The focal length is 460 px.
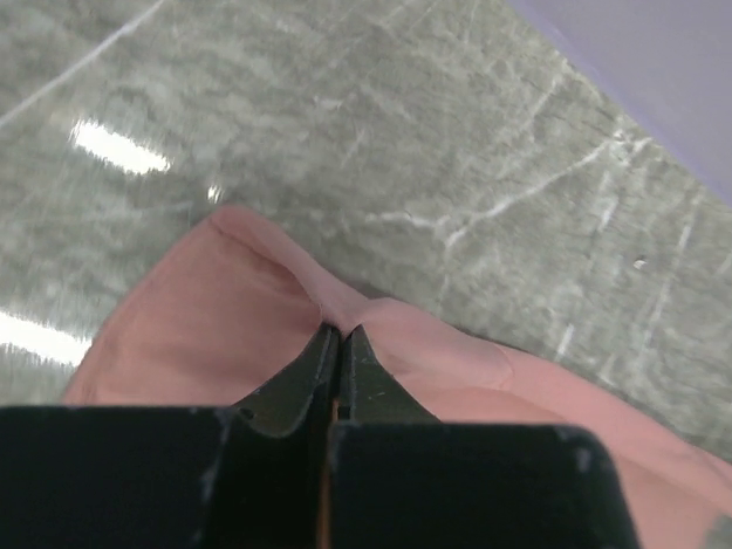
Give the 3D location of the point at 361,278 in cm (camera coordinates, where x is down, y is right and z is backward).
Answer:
(0.2, -0.3, -30.0)

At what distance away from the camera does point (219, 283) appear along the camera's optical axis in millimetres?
263

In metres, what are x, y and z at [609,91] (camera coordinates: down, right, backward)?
(-0.140, 0.186, -0.349)

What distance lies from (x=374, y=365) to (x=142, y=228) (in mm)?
194

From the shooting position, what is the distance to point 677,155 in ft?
1.27

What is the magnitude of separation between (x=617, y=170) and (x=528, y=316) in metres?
0.14

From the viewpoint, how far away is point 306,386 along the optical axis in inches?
3.56

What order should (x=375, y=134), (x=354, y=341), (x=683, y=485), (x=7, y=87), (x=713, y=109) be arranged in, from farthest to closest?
(x=683, y=485) → (x=713, y=109) → (x=375, y=134) → (x=7, y=87) → (x=354, y=341)

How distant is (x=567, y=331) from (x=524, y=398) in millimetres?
68

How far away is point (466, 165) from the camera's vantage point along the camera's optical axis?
0.31 metres

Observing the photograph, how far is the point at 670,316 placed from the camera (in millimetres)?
424

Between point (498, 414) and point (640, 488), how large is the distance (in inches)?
8.00

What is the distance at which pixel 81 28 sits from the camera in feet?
0.73

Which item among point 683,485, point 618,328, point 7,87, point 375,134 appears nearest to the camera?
point 7,87

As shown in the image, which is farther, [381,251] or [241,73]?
[381,251]

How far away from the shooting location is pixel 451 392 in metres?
0.34

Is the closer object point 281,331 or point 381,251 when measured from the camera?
point 281,331

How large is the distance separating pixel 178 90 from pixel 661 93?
0.33m

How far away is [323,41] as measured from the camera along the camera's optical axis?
0.869 ft

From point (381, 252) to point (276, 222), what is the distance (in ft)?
0.23

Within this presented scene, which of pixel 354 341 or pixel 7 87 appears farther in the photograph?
pixel 7 87

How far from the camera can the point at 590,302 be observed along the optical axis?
38.2 centimetres

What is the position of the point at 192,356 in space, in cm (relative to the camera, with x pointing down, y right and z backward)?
(4.8, -10.1, -26.5)
